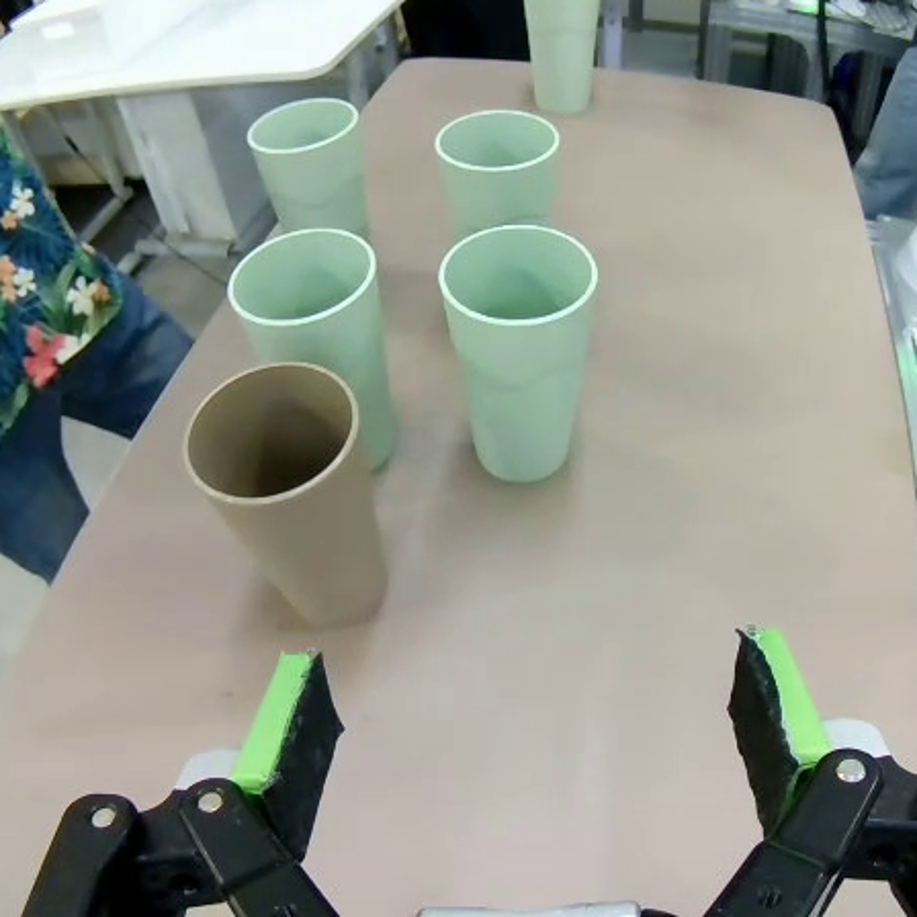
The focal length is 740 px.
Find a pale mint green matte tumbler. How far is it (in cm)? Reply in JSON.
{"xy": [520, 281], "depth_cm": 45.7}
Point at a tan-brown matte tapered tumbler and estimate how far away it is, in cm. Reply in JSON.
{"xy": [275, 447], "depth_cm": 40.7}
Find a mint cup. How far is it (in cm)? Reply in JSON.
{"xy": [316, 201], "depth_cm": 55.9}
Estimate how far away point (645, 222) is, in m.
0.70
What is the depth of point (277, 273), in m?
0.45
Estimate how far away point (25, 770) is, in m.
0.40
